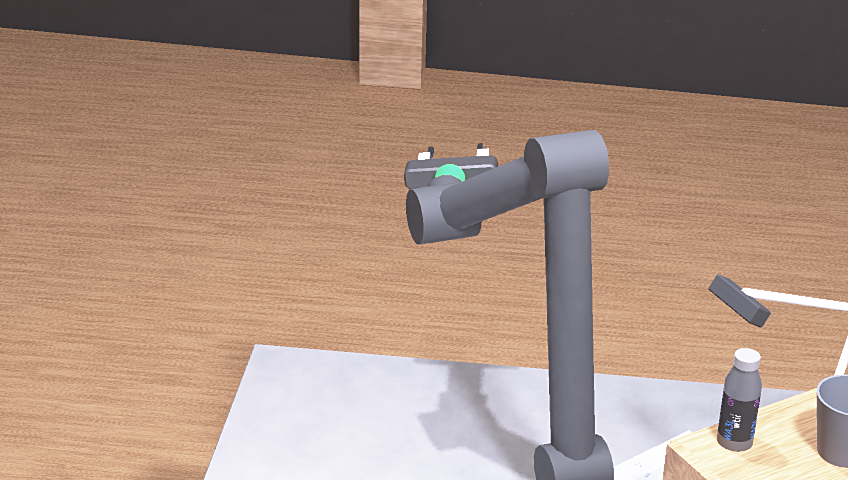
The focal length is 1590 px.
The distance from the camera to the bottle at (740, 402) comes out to 1.90 m.
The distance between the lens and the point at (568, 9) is 5.12 m.
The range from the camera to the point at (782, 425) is 1.98 m.
